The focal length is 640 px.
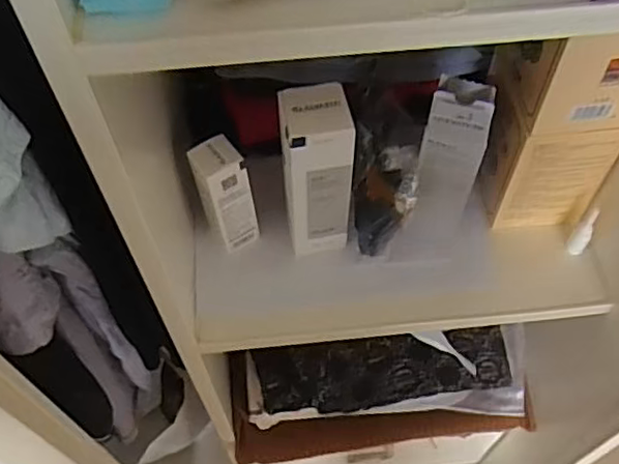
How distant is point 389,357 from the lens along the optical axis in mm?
815

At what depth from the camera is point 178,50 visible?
0.33 meters

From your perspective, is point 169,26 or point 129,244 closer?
point 169,26

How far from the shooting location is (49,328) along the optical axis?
0.51 metres

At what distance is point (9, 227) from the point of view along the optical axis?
38.1 centimetres

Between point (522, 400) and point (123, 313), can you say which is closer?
point (123, 313)

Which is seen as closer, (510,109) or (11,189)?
(11,189)

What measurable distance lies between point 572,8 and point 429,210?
0.31 metres

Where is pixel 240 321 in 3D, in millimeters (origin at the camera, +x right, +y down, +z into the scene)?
(-67, 87, 626)

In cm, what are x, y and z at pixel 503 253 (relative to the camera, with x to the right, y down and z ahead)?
(19.8, 2.2, 65.9)

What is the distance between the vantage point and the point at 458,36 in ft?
1.08

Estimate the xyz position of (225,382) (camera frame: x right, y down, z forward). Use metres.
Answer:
(-0.116, 0.207, 0.886)

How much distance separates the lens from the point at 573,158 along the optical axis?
57.2cm

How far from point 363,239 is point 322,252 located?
0.04 m

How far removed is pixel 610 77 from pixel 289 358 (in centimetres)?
50.5

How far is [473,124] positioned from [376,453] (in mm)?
672

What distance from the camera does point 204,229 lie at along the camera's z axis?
0.68 metres

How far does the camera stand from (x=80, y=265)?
1.680ft

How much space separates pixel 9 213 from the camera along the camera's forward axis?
38.0 cm

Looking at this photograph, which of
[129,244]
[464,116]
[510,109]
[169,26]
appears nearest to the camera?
[169,26]

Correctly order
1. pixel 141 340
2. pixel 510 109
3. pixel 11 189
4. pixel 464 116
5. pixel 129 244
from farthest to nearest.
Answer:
1. pixel 141 340
2. pixel 510 109
3. pixel 464 116
4. pixel 129 244
5. pixel 11 189

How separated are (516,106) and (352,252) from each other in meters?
0.20

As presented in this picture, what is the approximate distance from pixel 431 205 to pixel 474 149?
9.4cm
